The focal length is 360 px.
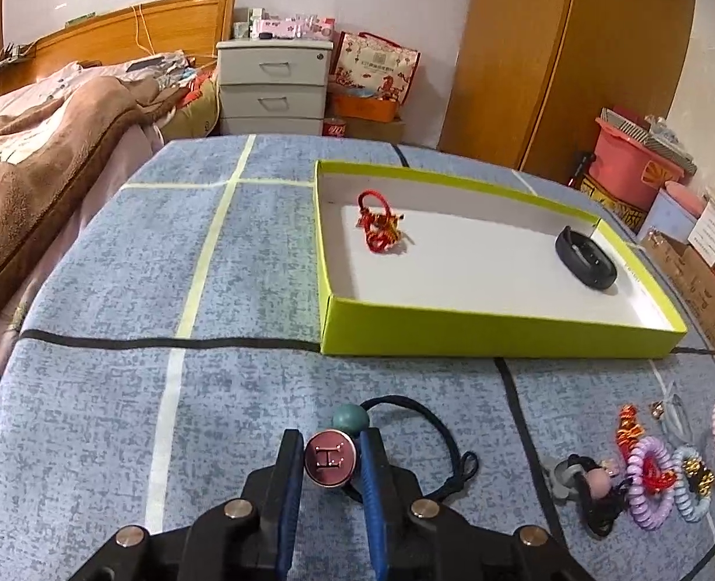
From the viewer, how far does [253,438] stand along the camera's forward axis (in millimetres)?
122

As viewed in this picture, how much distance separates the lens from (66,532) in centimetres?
7.3

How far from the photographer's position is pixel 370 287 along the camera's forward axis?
0.194 meters

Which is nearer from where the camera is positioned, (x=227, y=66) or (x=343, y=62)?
(x=227, y=66)

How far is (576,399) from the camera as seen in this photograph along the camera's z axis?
0.526 feet

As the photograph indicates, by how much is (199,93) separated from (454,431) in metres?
1.277

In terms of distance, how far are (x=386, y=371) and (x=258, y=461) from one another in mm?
67

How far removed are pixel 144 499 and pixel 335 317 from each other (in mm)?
101

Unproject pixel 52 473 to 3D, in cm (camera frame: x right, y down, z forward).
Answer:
(-11.7, 6.5, 8.6)

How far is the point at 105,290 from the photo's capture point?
16.3cm

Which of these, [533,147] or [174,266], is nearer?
[174,266]

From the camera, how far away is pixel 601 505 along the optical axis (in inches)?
4.36

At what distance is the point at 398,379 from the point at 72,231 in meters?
0.515

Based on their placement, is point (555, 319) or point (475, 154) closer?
point (555, 319)

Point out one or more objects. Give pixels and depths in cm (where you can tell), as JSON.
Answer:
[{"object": "round pink pendant", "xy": [331, 459], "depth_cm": 11.3}, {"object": "teal bead", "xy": [350, 417], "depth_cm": 12.5}, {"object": "black cord", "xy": [427, 419]}, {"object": "black band", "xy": [585, 257]}, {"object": "yellow-green tray", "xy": [486, 333], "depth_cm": 15.5}, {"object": "red knot charm", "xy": [382, 229], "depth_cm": 22.3}]

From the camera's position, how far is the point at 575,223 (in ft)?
0.965

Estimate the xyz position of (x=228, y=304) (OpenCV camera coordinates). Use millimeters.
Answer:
(-64, 6, 170)

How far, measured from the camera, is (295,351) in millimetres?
154
